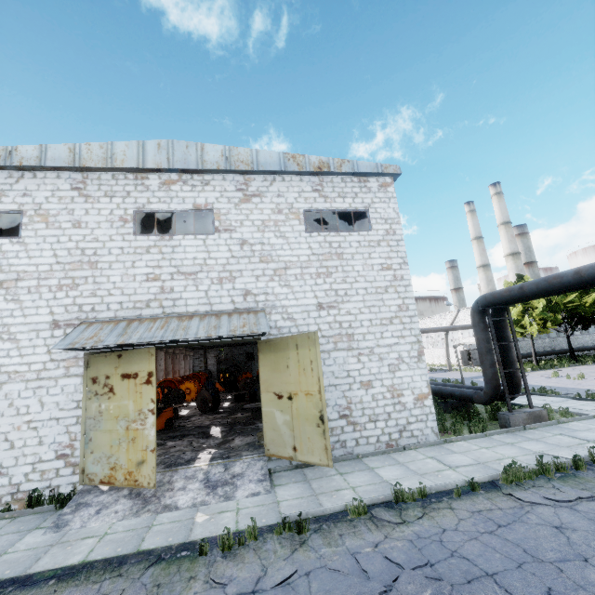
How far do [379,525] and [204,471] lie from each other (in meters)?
5.65

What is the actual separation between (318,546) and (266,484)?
124 inches

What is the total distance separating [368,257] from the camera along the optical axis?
12266 millimetres

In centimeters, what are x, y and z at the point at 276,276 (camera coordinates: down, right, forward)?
(-80, -80, 1143)

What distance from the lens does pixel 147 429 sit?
8500mm

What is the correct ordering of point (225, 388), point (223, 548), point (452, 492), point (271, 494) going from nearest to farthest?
point (223, 548), point (452, 492), point (271, 494), point (225, 388)

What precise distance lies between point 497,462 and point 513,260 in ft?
192

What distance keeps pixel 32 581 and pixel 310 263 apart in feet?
34.7

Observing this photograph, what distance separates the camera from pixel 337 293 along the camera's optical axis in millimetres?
11703

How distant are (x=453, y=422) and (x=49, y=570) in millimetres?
13384

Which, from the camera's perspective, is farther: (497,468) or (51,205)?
(51,205)

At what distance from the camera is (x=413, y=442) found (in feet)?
36.0

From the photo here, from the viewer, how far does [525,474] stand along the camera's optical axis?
7395 mm

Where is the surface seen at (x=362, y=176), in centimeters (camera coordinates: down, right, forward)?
(-532, 283, 1304)

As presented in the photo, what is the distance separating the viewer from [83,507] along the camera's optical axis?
800 centimetres

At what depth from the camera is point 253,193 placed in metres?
12.0

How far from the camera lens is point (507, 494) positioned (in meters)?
6.75

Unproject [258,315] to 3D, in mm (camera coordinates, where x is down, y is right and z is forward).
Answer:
(638, -1359, 10477)

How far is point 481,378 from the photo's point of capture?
27062mm

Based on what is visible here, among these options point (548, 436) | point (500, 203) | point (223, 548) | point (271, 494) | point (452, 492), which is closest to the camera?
point (223, 548)

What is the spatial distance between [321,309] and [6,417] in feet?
34.6

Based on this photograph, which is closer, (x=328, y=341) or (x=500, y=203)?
(x=328, y=341)
